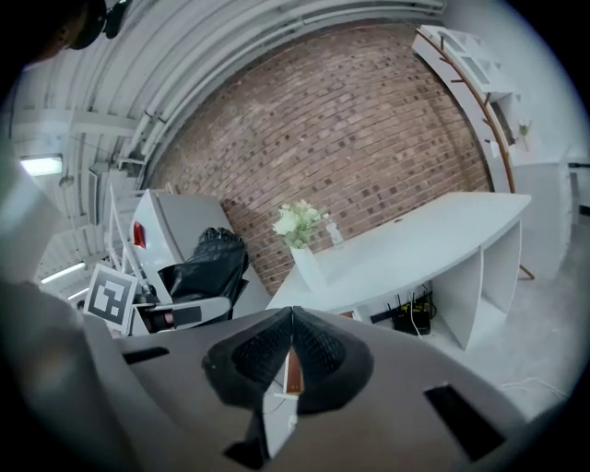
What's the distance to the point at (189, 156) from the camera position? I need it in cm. Approx. 105.8 cm
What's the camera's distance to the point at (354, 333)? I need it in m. Approx. 0.064 m
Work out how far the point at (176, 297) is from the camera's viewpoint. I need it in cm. Approx. 14.6 cm
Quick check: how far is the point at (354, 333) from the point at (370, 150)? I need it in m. Approx. 1.009 m
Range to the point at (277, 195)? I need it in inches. Approx. 37.5 in
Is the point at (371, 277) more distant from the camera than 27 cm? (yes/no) Yes
